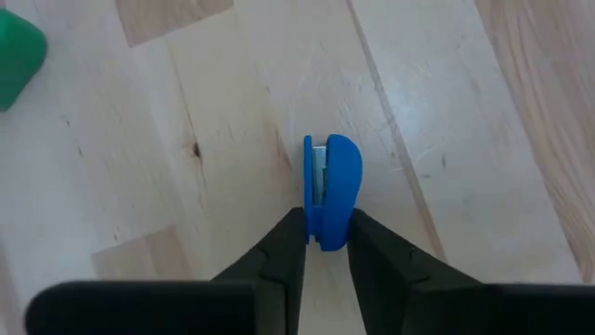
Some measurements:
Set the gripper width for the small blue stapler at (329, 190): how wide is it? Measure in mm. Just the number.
18
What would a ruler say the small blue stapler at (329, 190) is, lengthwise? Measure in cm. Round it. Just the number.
4
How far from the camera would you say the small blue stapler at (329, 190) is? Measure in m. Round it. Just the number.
0.10
